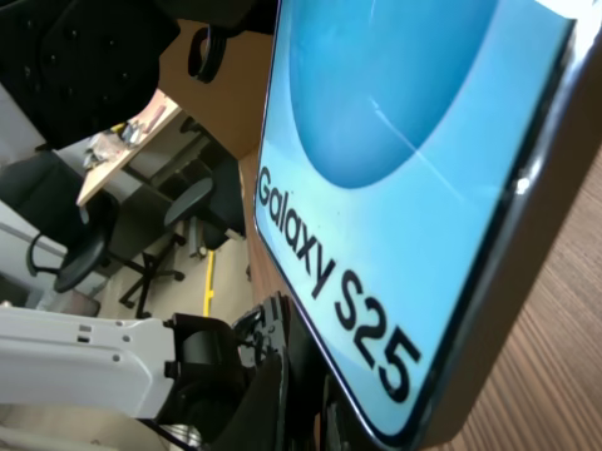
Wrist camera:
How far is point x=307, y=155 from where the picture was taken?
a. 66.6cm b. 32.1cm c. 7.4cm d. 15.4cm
c
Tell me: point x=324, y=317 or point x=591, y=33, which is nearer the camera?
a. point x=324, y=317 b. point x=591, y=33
b
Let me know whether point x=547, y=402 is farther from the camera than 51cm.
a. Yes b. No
b
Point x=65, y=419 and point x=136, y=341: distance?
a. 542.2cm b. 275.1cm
b
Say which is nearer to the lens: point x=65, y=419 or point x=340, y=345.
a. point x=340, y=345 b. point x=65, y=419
a
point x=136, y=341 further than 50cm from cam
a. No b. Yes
a
